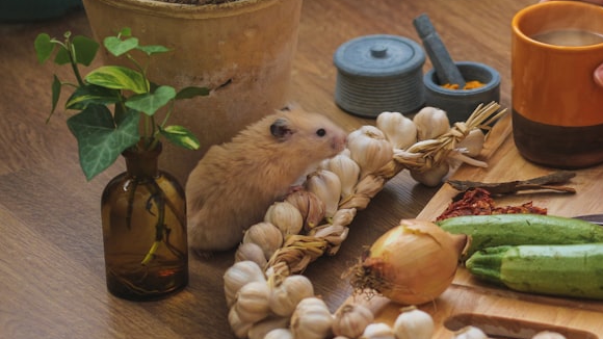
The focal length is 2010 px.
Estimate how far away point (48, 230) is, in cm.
158.6
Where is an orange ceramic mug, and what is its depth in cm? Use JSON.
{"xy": [566, 83], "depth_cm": 155.9}
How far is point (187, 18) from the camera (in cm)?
150.0
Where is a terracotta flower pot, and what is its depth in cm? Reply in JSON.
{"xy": [209, 48], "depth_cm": 152.1}
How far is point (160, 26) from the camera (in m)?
1.504
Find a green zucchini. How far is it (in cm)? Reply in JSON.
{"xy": [591, 270], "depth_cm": 144.5}
